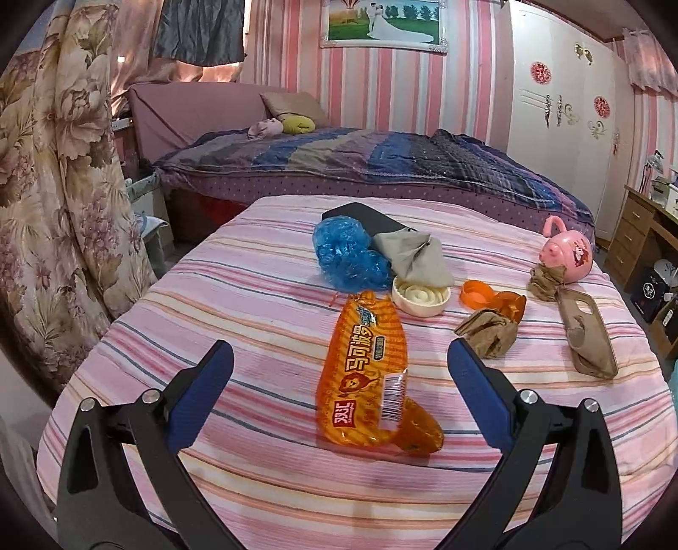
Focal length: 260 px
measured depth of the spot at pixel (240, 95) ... 172.0 cm
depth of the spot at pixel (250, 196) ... 100.6 cm
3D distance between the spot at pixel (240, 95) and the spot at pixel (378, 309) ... 226.9 cm
